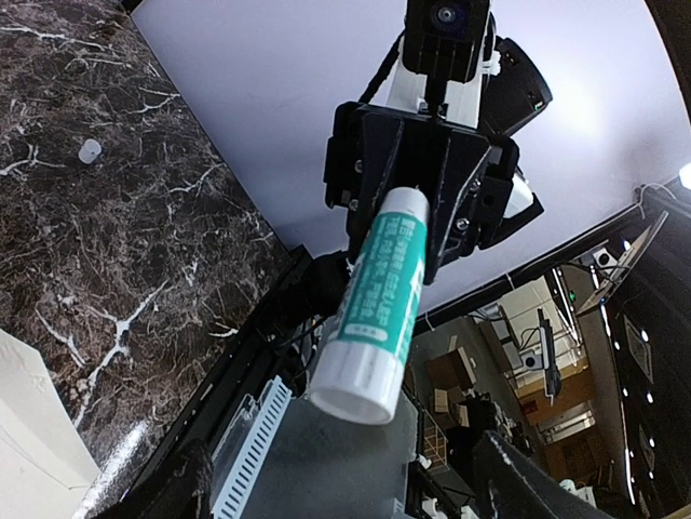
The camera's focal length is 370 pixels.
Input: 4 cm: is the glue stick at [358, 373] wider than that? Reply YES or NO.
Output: NO
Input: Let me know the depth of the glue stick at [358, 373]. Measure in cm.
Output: 8.9 cm
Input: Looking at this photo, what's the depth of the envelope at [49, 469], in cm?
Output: 20.4 cm
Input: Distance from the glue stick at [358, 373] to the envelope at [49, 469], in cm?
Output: 30.1 cm
